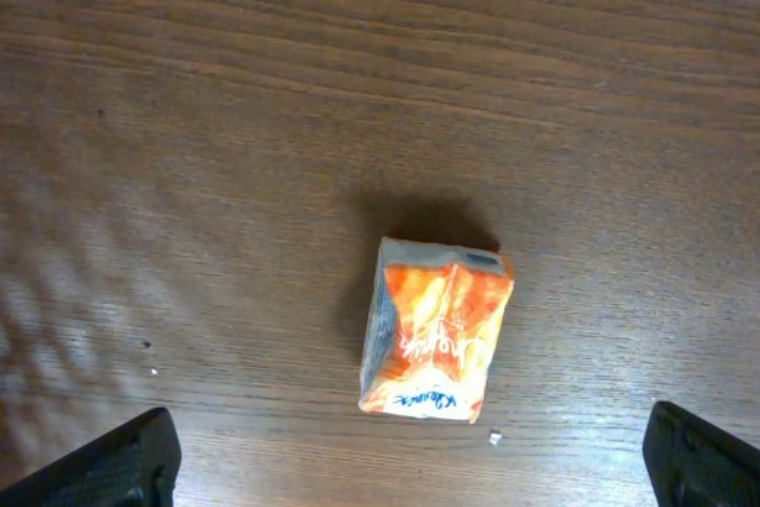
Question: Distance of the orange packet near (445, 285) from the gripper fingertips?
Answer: It's 85 millimeters.

